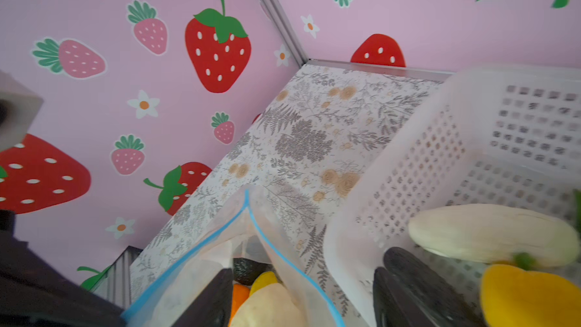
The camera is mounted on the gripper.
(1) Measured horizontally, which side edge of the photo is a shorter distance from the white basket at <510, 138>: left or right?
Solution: Right.
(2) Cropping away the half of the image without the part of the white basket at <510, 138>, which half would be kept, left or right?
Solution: Right.
